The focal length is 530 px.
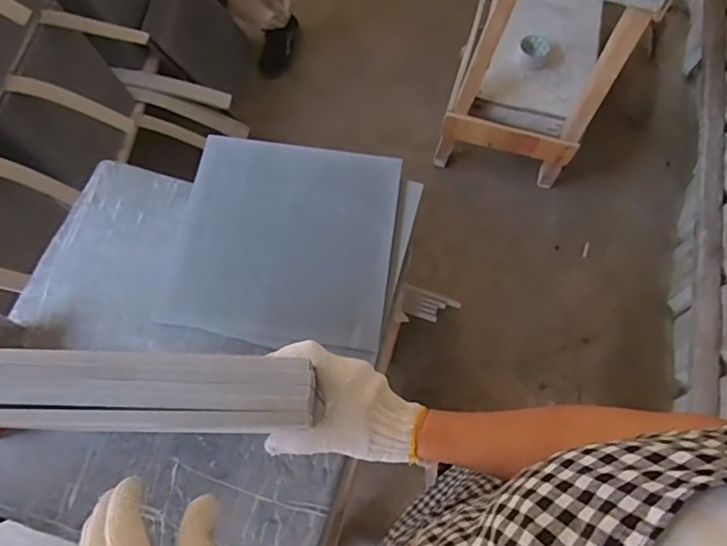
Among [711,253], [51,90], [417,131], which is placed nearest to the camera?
[51,90]

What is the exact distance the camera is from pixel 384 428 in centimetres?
46.0

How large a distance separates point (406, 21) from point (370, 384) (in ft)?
5.93

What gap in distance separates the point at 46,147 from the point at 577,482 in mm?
1272

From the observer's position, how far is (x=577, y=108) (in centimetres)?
132.5

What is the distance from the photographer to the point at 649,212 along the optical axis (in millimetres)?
1504

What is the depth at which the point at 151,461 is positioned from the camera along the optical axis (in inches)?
26.44

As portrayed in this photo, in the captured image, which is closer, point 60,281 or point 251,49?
point 60,281

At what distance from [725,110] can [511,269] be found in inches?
26.46

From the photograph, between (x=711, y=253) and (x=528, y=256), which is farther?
(x=528, y=256)

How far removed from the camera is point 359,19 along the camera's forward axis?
2.03 meters

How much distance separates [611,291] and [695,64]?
0.83m

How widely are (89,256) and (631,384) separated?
123.5 cm

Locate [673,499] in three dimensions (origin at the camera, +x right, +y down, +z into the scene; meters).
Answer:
(0.114, 0.084, 0.196)

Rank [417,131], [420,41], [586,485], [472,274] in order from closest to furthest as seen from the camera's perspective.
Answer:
1. [586,485]
2. [472,274]
3. [417,131]
4. [420,41]

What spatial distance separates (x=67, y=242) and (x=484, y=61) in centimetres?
97.9

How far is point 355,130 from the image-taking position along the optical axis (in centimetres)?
174.7

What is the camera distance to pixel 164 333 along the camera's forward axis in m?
0.73

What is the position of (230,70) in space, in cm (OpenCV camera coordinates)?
(-43.3, -65.7, 173.1)

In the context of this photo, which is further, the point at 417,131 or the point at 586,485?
the point at 417,131

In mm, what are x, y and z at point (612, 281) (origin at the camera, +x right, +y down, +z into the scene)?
(683, 22, 1463)

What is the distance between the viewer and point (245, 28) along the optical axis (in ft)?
5.63

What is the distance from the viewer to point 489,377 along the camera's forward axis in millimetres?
1328
